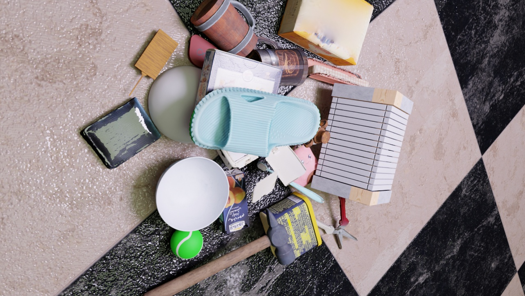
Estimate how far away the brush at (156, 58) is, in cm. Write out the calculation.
Edge pixels: (169, 36), (129, 95)
Physical size across the view ≈ 13.1 cm
Size in pixels = √((169 − 129)² + (95 − 36)²) = 71 px
Focal length ≈ 380 px
Depth = focal length × physical size / size in pixels = 380 × 13.1 / 71 = 70.1 cm
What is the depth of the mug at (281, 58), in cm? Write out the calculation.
Edge pixels: (253, 49), (305, 79)
Physical size across the view ≈ 12.6 cm
Size in pixels = √((305 − 253)² + (79 − 49)²) = 60 px
Depth = focal length × physical size / size in pixels = 380 × 12.6 / 60 = 79.8 cm
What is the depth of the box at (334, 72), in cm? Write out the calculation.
Edge pixels: (307, 65), (368, 86)
Physical size across the view ≈ 15.4 cm
Size in pixels = √((368 − 307)² + (86 − 65)²) = 65 px
Depth = focal length × physical size / size in pixels = 380 × 15.4 / 65 = 90.0 cm
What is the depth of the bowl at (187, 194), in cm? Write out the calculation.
Edge pixels: (191, 157), (191, 231)
Physical size across the view ≈ 14.5 cm
Size in pixels = 231 − 157 = 74 px
Depth = focal length × physical size / size in pixels = 380 × 14.5 / 74 = 74.5 cm
